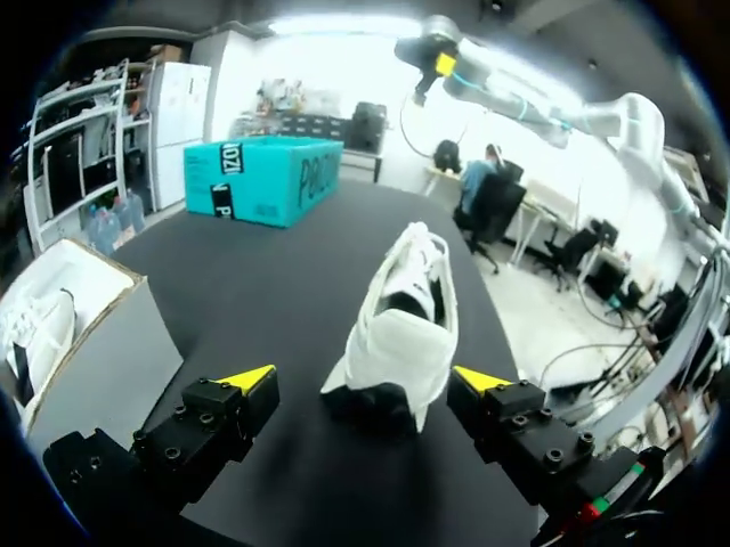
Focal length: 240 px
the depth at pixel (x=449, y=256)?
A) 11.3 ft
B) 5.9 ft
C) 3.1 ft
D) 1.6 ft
D
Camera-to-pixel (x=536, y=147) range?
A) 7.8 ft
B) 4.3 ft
A
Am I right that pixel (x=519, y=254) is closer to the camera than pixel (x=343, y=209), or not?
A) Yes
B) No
B
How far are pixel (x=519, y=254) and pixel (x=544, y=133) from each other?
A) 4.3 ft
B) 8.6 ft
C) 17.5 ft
B
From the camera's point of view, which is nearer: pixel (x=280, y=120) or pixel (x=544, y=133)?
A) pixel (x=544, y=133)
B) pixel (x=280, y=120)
A
